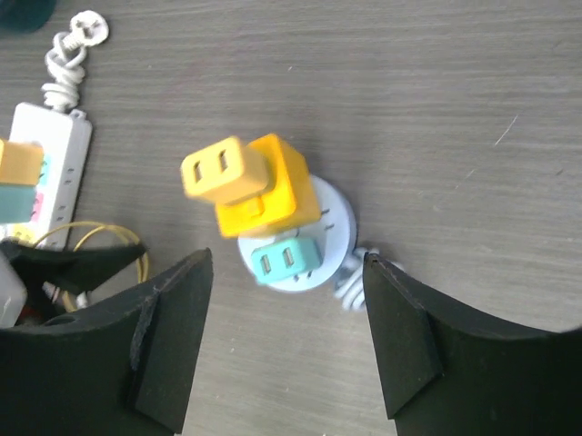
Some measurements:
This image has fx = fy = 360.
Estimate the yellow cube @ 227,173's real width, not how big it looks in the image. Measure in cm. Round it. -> Around 5 cm
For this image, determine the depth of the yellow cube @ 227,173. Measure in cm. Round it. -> Around 20 cm
